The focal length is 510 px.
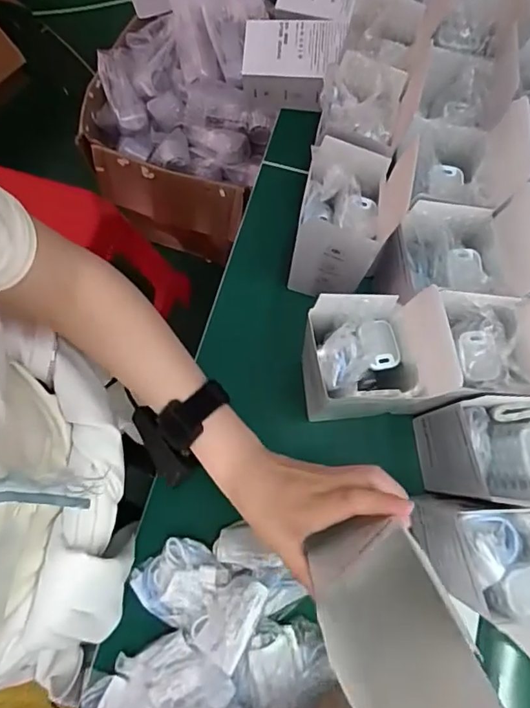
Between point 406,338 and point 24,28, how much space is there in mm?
1583

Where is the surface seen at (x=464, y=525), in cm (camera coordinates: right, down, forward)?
(14.1, 11.6, 38.0)

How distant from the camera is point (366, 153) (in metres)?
0.403

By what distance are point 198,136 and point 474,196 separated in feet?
2.591

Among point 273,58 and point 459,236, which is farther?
point 273,58

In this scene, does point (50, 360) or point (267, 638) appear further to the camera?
point (267, 638)

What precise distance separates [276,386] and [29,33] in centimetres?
135.4

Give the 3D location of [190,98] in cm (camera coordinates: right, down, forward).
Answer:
(-15.7, -54.1, 99.9)

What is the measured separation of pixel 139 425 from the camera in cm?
44.6

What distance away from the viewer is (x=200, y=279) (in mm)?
1370

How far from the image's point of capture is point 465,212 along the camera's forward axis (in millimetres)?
394

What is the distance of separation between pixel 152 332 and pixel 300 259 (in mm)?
162

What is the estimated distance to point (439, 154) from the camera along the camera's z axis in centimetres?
42.6

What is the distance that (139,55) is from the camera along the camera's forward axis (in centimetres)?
103.9

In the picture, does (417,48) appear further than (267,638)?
No

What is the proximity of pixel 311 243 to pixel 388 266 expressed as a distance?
0.292 feet

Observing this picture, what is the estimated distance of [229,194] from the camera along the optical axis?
0.974 metres

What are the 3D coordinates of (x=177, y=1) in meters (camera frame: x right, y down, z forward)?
(-0.206, -0.830, 1.089)

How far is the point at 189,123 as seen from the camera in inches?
40.17

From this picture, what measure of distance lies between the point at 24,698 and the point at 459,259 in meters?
1.064

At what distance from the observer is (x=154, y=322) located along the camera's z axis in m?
0.415

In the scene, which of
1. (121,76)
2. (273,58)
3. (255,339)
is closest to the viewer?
(273,58)

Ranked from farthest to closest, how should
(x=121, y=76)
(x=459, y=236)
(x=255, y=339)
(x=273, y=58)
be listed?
(x=121, y=76)
(x=255, y=339)
(x=273, y=58)
(x=459, y=236)
